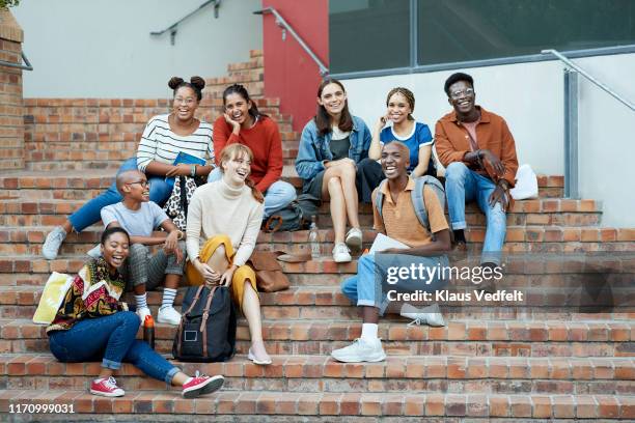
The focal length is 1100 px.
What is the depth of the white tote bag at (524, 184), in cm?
752.7
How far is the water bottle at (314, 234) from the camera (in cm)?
746.1
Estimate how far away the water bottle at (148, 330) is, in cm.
666.4
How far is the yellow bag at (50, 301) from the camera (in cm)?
660.9
